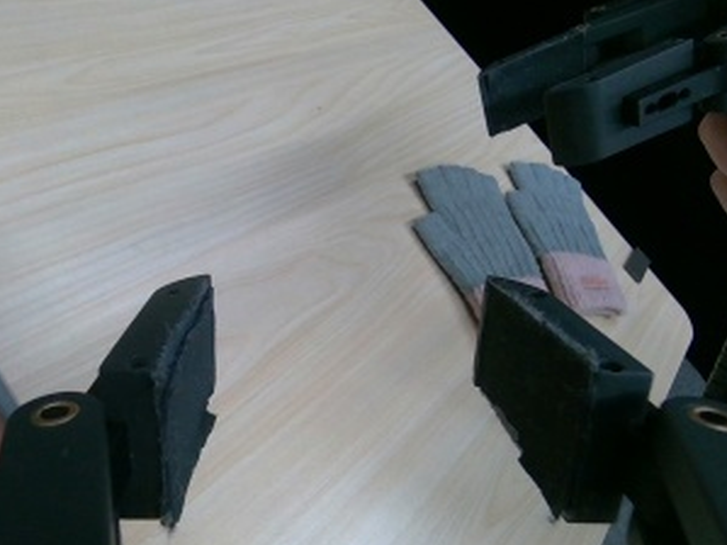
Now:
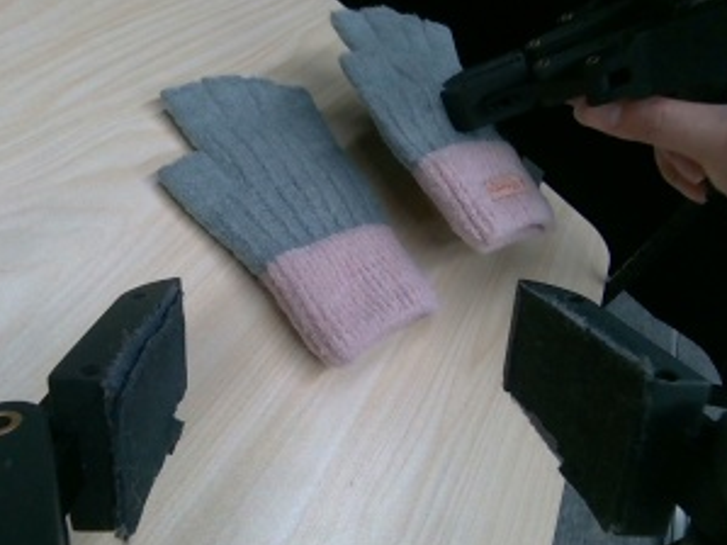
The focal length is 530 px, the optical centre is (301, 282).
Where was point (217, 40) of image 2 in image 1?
[441, 136]
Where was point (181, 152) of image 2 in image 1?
[423, 211]
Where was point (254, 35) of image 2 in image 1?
[462, 134]
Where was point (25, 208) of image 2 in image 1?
[349, 230]
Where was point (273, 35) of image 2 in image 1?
[474, 135]
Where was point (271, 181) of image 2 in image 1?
[475, 238]
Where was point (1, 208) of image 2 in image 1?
[339, 228]
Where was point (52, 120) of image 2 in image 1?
[359, 180]
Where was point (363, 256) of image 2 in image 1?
hidden
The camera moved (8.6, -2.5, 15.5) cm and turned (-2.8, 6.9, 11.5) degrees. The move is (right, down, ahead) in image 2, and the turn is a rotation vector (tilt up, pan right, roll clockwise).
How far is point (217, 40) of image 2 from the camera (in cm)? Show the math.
In image 1: (441, 136)
Lens distortion: small
Corrected for the turn = (441, 136) rotated by (2.8, -6.9, -11.5) degrees = (343, 93)
Parallax in x = 343 - 217 = 126 px
Pixels from centre = 343 - 301 = 42 px
Depth = (focal length * move right - pixels from centre * move ahead) / parallax = (530 * 8.6 - 42 * 15.5) / 126 = (4558 - 651) / 126 = 3907 / 126 = 31.0 cm
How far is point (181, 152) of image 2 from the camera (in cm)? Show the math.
In image 1: (423, 211)
Lens distortion: small
Corrected for the turn = (423, 211) rotated by (2.8, -6.9, -11.5) degrees = (340, 170)
Parallax in x = 340 - 181 = 159 px
Pixels from centre = 340 - 301 = 39 px
Depth = (focal length * move right - pixels from centre * move ahead) / parallax = (530 * 8.6 - 39 * 15.5) / 159 = (4558 - 604.5) / 159 = 3953.5 / 159 = 24.9 cm
